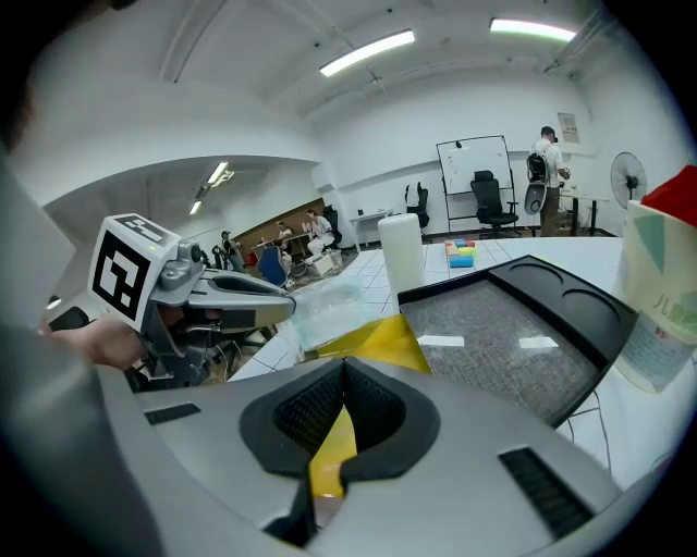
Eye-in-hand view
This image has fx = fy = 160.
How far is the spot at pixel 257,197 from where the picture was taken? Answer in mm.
4273 millimeters
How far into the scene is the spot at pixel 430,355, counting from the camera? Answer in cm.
14 centimeters
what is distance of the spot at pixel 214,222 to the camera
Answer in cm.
446 centimeters
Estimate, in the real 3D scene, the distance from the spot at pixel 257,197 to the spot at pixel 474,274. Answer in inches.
216 inches
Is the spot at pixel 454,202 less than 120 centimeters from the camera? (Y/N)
N
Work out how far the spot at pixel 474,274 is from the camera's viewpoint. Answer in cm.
21 centimeters
